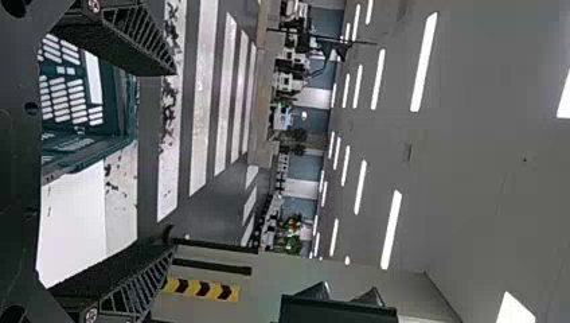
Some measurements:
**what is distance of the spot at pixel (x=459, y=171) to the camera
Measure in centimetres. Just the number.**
275.9

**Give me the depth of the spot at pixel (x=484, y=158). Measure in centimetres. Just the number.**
239.6

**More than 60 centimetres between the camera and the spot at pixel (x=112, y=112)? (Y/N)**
N

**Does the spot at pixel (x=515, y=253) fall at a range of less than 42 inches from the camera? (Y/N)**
N

